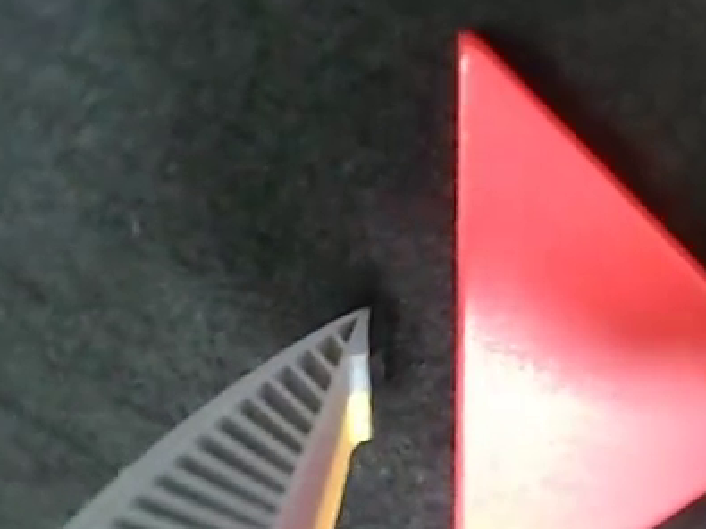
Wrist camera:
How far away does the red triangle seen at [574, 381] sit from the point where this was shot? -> 0.104 meters.
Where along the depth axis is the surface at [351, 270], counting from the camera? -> 0.103 meters.
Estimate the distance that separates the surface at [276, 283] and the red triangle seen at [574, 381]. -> 0.040 meters.
